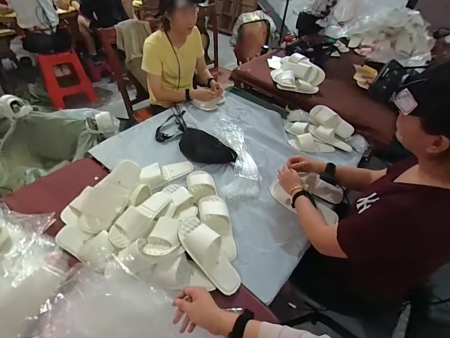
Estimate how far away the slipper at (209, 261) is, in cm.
76.4
